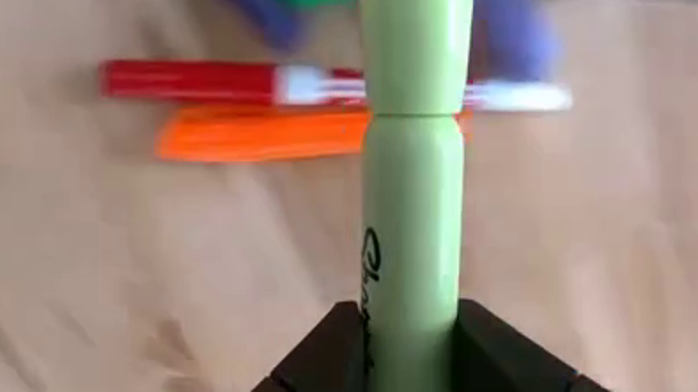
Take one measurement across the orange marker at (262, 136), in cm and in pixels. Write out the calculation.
Real span ≈ 1.4 cm
Edge pixels: (262, 107), (262, 162)
Span in the image = 162 - 107 = 55 px
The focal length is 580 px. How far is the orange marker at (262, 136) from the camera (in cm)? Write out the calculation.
Distance from the camera = focal length * real span / span in the image = 580 * 1.4 / 55 = 14.8 cm
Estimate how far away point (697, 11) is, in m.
0.20
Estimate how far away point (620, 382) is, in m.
0.24
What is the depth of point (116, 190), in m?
0.17
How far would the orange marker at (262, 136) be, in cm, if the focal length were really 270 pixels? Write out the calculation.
Distance from the camera = focal length * real span / span in the image = 270 * 1.4 / 55 = 6.9 cm
